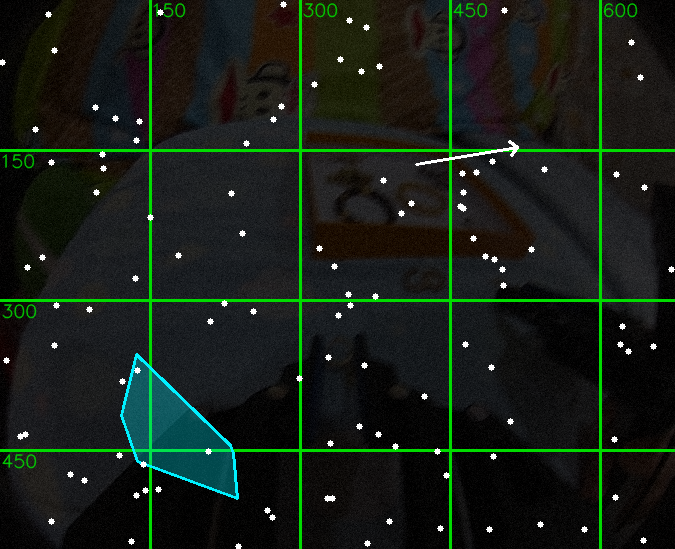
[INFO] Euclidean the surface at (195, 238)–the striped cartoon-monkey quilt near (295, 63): 44.0 centimetres
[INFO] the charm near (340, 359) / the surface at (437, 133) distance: 54.7 centimetres
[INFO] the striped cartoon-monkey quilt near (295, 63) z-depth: 38.4 centimetres
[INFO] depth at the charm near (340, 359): 13.1 centimetres
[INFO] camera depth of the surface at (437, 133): 48.3 centimetres
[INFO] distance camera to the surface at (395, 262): 18.3 centimetres
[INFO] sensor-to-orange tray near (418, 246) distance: 17.9 centimetres
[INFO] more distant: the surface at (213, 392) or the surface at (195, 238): the surface at (195, 238)
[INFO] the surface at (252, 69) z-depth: 35.6 centimetres
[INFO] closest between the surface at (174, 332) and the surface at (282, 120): the surface at (174, 332)
